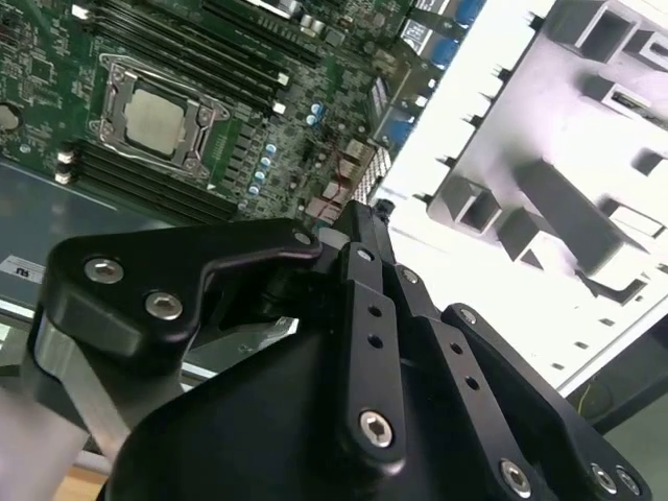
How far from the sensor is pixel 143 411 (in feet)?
0.214

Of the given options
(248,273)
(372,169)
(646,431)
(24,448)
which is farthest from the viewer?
(646,431)

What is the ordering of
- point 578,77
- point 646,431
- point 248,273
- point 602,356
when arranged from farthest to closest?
point 646,431
point 602,356
point 578,77
point 248,273

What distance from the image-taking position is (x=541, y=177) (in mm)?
345

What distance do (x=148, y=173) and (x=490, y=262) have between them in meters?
0.334

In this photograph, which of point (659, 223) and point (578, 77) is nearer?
point (578, 77)

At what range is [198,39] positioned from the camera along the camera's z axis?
0.982 ft

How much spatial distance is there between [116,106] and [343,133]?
0.596 feet

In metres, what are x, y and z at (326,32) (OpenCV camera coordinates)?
(-0.004, -0.127, 0.242)

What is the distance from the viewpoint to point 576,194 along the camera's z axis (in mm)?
298

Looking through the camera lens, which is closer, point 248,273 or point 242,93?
point 248,273

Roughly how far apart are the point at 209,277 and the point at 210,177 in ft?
0.955

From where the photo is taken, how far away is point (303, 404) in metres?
0.071

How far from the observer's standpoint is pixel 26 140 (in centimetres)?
34.6

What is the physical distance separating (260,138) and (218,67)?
0.061 m

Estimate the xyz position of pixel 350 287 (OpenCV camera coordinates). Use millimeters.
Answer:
(4, 9, 99)

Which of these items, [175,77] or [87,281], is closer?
[87,281]

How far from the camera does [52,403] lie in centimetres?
8.1

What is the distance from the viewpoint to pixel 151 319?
68 mm

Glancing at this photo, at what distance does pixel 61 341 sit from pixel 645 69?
401 mm

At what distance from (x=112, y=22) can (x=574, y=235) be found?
1.172 ft

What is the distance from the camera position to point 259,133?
1.100ft

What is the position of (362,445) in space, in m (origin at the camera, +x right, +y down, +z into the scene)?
(0.004, 0.029, 0.060)
